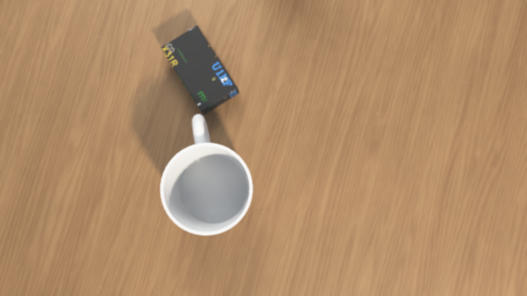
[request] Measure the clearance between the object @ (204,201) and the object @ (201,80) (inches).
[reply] 0.4 inches
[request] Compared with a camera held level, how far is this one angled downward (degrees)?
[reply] 85°
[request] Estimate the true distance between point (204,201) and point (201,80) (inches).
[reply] 4.5 inches
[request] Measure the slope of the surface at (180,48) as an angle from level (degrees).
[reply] 0°
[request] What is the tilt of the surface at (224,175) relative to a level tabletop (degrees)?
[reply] 0°
